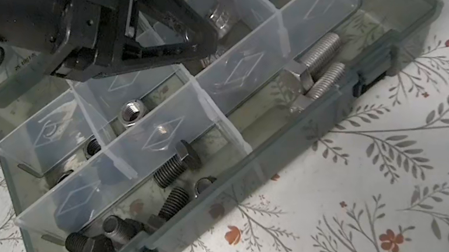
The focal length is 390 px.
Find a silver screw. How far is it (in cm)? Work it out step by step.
Location: (298, 76)
Opposite edges: (286, 91), (331, 32)
Size in the image = sqrt((331 - 286)**2 + (91 - 32)**2) = 74 px
Real size ~ 5.3 cm
Distance = focal length * real size / size in the image = 390 * 5.3 / 74 = 27.9 cm
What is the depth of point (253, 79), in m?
0.295
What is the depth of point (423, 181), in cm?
24.4
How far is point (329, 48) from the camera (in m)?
0.289
